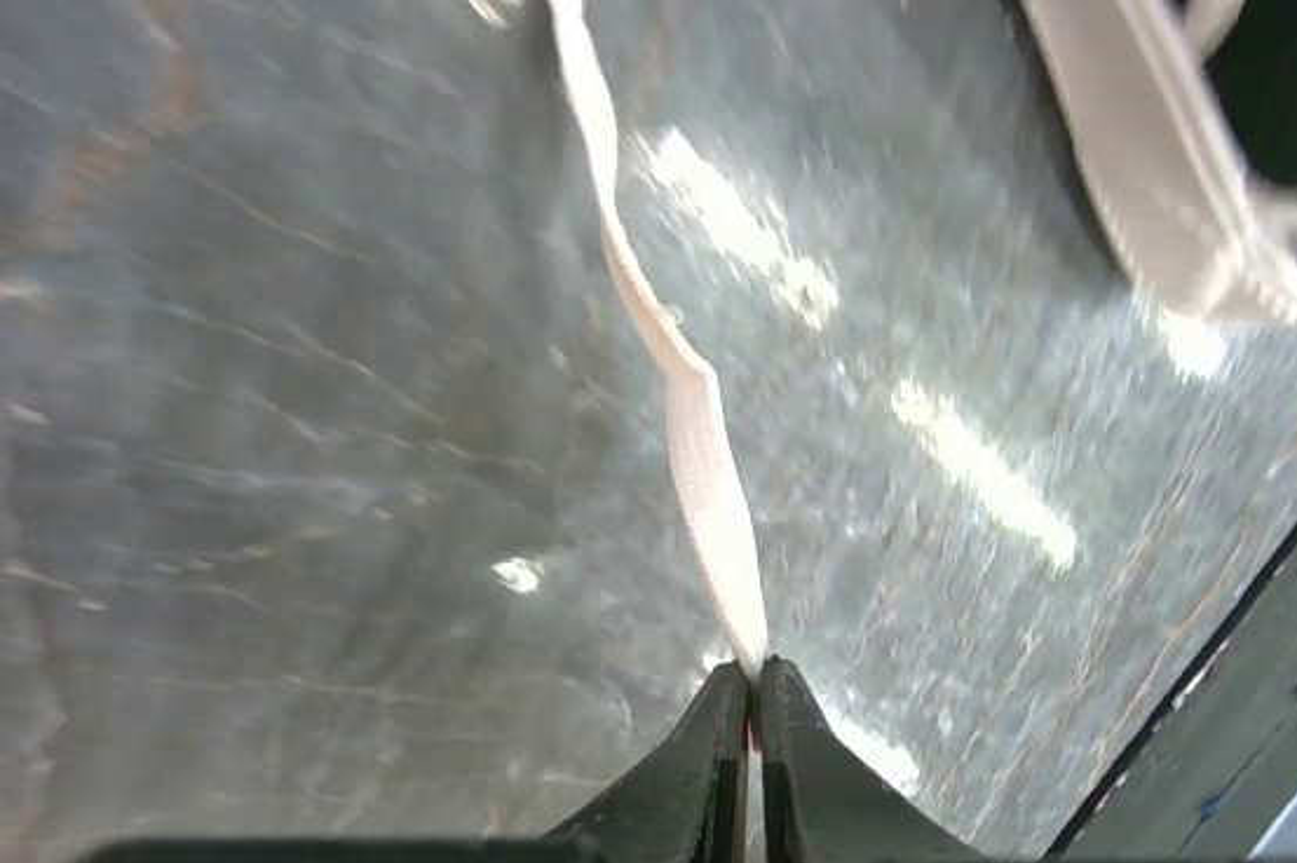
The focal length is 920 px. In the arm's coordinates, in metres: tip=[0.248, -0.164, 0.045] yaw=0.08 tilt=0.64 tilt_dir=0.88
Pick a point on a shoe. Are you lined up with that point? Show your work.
Shoe: at (1291, 158)
Spot straight below the gripper: (660, 584)
Error right in the picture ≈ 0.092 m
Error up in the picture ≈ 0.077 m
Picture right, in the arm's axes = (cos(yaw), sin(yaw)) = (cos(0.08), sin(0.08)) = (0.997, 0.080)
Picture up, in the arm's axes = (-sin(yaw), cos(yaw)) = (-0.080, 0.997)
Move = error right × picture right + error up × picture up = 0.092 × (0.997, 0.080) + 0.077 × (-0.080, 0.997) = (0.086, 0.084) m
Goal = tip + move = (0.248, -0.164) + (0.086, 0.084) = (0.334, -0.080) m
Length of the move = √(0.086² + 0.084²) = 0.120 m
Lined up (within 0.02 m)? 0.120 ≥ 0.02, so no
